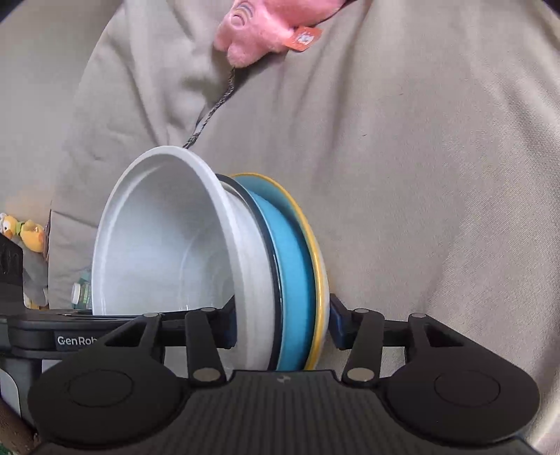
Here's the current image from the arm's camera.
range to the white bowl @ column 157, row 245:
0.15 m
estimated depth of the surface at column 77, row 169:
0.43 m
depth to the surface at column 391, row 336:
0.08 m
direct distance the surface at column 77, row 169–the surface at column 243, row 170:
0.45 m
the surface at column 240, row 163 minus the surface at column 346, row 243 depth:
0.12 m
the surface at column 224, row 131 depth value:
0.35 m
the surface at column 243, row 170 range from camera:
0.28 m
